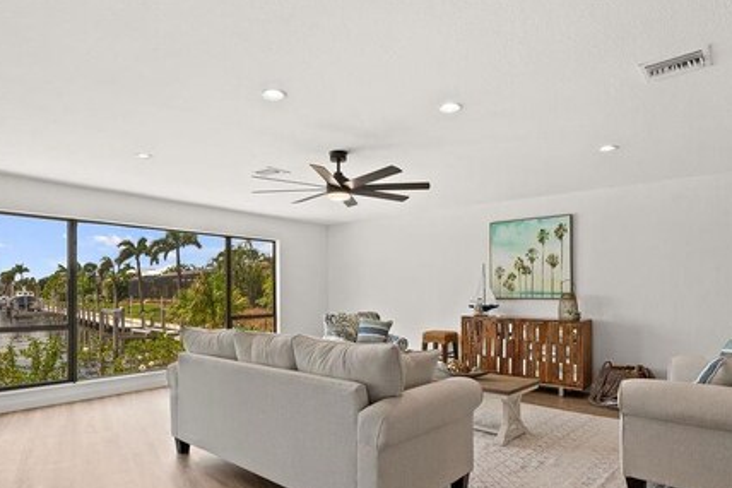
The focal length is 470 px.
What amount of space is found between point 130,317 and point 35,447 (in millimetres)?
2440

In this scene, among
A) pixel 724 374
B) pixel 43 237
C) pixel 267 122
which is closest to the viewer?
pixel 724 374

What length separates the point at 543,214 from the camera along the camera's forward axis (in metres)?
6.10

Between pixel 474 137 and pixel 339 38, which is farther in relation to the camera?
pixel 474 137

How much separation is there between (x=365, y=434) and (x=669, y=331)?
14.7ft

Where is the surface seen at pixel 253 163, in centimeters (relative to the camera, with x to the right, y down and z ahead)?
(-105, -73, 438)

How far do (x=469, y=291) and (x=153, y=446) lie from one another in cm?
451

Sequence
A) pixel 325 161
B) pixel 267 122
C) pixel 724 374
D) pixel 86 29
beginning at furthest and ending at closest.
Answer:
pixel 325 161 > pixel 267 122 > pixel 724 374 > pixel 86 29

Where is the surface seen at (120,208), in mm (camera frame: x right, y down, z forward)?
(-2978, -414, 5572)

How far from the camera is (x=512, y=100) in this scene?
10.3ft

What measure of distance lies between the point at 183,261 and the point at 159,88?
13.1 feet

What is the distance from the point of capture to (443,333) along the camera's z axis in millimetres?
6526

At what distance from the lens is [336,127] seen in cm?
352

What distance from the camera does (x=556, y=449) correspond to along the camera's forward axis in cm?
353

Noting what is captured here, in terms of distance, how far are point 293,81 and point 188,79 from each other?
0.59 m

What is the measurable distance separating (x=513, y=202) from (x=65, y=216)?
17.8ft

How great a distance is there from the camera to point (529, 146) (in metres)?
4.06

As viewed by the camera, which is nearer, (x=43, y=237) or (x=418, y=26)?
(x=418, y=26)

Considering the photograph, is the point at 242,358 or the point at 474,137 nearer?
the point at 242,358

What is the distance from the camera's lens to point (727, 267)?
4946 mm

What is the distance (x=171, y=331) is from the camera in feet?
20.4

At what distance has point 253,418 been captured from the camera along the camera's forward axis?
2.76m

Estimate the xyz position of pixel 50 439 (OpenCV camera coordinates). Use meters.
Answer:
(-2.67, 1.65, 3.67)
